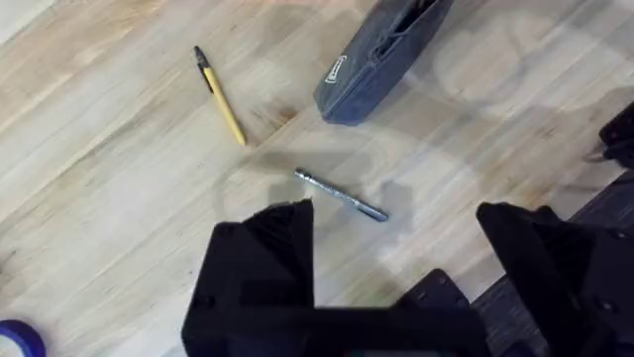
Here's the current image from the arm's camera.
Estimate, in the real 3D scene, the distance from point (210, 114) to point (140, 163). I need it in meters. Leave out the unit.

0.115

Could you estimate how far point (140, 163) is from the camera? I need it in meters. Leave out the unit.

0.487

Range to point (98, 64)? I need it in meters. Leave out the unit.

0.484

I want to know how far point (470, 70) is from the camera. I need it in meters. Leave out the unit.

0.508

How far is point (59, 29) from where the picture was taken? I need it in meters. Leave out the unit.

0.482

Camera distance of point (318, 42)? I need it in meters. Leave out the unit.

0.498

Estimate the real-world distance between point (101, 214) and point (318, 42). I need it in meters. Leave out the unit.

0.375

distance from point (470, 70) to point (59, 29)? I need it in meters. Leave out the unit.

0.562

